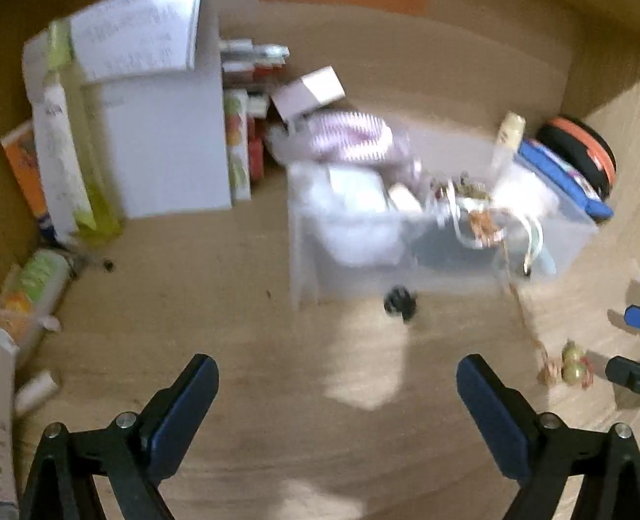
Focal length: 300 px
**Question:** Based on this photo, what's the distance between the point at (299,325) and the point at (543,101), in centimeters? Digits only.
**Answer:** 54.5

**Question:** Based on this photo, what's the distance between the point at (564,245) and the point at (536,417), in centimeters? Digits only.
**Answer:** 20.1

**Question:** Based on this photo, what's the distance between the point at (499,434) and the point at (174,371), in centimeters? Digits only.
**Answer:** 16.6

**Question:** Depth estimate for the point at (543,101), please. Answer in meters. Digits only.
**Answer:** 0.363

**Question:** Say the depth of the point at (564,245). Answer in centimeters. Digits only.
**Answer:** 18.7

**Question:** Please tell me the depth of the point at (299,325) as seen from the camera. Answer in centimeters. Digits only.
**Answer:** 18.6

